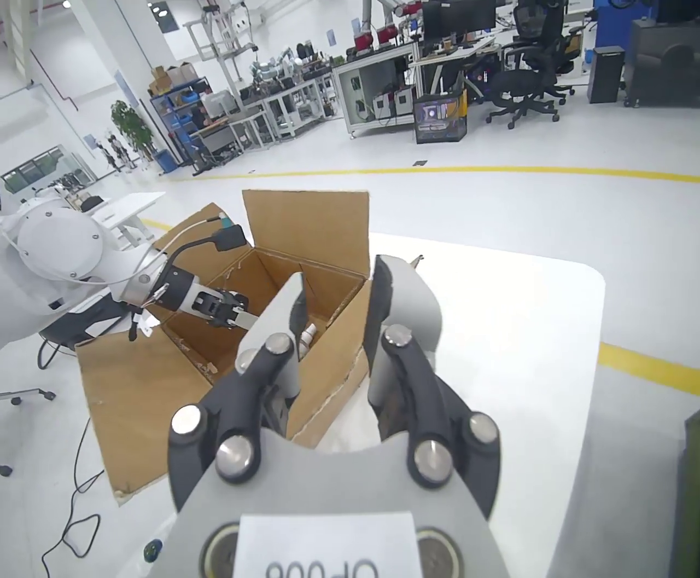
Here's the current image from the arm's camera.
Depth to the spot at pixel (526,149), please.
It's 2.12m away.
camera to the spot at pixel (532,46) distance pls
About 2.20m from the camera.
Estimate the distance between the camera and the spot at pixel (554,419).
Roughly 0.32m from the viewpoint.
Measure how far the spot at pixel (241,250) and the spot at pixel (234,389) are from each other.
Roughly 0.47m.
